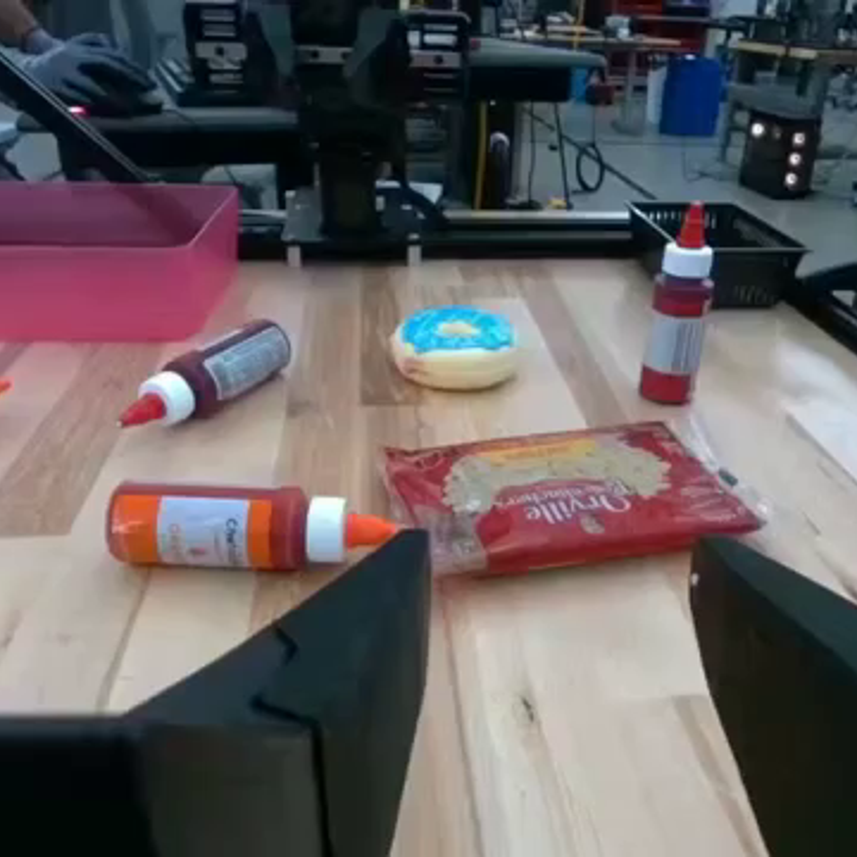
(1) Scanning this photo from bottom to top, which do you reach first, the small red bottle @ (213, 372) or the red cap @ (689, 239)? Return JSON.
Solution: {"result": "the small red bottle"}
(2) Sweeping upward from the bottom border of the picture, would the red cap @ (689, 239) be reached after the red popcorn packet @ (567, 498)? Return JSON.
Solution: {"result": "yes"}
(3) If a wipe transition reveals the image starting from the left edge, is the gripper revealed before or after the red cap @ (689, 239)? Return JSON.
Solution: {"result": "before"}
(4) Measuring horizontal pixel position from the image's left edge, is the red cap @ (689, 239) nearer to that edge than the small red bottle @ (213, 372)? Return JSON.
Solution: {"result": "no"}
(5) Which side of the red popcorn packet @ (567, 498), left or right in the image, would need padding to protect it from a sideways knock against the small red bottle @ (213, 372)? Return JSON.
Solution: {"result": "left"}
